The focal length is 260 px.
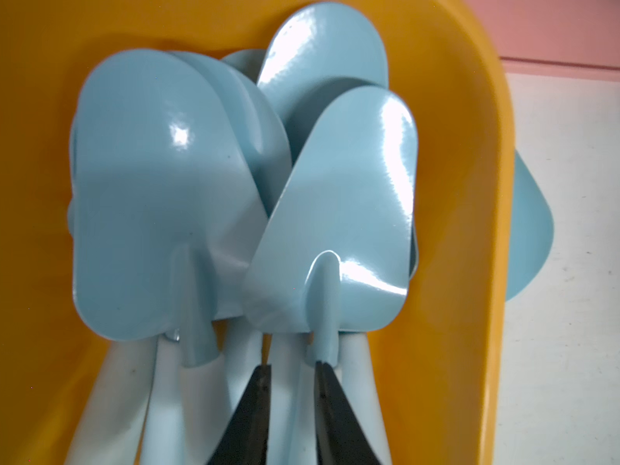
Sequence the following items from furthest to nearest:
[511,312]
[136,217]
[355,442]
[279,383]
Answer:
[511,312], [279,383], [136,217], [355,442]

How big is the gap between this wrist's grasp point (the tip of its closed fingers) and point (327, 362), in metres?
0.014

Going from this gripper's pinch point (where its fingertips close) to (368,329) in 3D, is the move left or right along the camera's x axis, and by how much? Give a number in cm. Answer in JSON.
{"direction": "right", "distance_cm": 3.0}

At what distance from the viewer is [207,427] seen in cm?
9.1

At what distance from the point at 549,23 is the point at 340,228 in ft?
0.606

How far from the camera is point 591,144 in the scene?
0.177 m

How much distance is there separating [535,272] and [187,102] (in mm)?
193

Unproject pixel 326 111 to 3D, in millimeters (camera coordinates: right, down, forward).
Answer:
(5, -37, 84)

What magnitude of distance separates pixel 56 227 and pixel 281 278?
0.089 metres

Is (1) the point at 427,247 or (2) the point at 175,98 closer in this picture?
(2) the point at 175,98

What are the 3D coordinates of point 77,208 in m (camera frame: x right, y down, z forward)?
(-0.075, -0.007, 0.079)

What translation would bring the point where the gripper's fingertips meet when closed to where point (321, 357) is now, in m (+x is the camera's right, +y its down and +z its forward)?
(0.010, -0.003, 0.007)

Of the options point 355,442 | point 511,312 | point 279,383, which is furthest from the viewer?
point 511,312

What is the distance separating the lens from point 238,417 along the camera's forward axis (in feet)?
0.225

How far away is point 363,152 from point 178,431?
118 mm

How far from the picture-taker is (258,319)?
9.8cm

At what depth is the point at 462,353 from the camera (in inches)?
3.73

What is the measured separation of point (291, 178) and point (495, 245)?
6.7 centimetres

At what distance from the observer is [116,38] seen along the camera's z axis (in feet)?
0.281

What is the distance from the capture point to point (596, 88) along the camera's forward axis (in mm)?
175

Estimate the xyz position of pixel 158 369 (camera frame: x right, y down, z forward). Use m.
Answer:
(-0.059, 0.050, 0.100)

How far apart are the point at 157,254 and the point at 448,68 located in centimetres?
11.4

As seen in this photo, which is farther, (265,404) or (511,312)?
(511,312)

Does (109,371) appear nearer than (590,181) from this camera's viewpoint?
Yes

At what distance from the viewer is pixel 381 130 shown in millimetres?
90

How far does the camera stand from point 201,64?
0.260ft

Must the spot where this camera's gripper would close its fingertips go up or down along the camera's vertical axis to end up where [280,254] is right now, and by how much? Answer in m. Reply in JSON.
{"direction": "up", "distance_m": 0.041}
